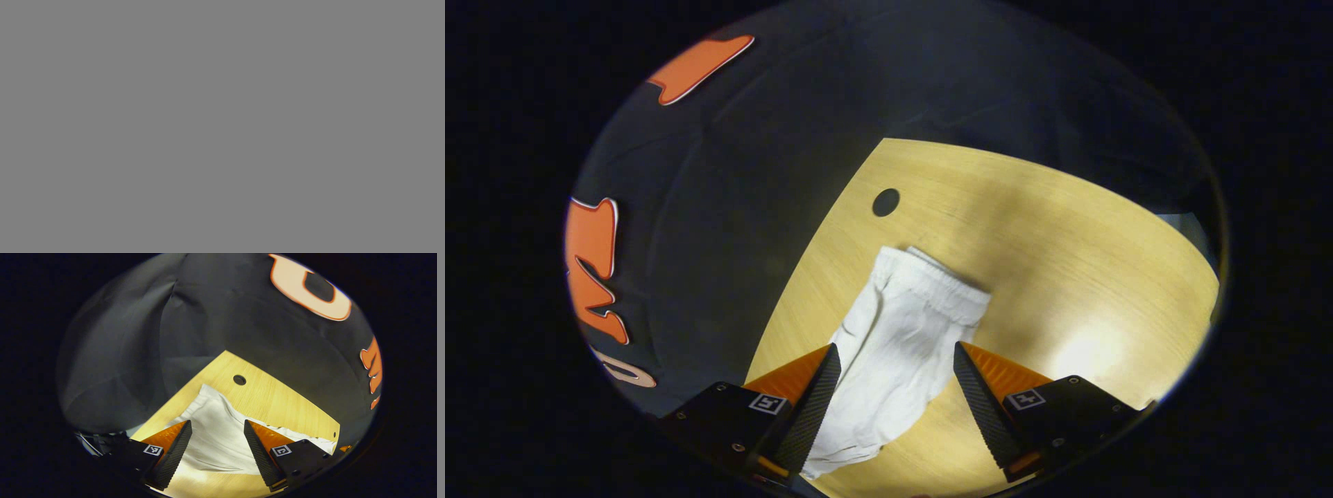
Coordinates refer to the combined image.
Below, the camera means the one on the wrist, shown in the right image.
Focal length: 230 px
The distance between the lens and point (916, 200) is 33.0 cm.
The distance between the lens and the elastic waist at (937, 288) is 24.9 cm.
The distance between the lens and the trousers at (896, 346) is 24.8 cm.
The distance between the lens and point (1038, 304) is 18.3 cm.
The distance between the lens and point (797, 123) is 33.9 cm.
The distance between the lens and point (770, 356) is 44.1 cm.
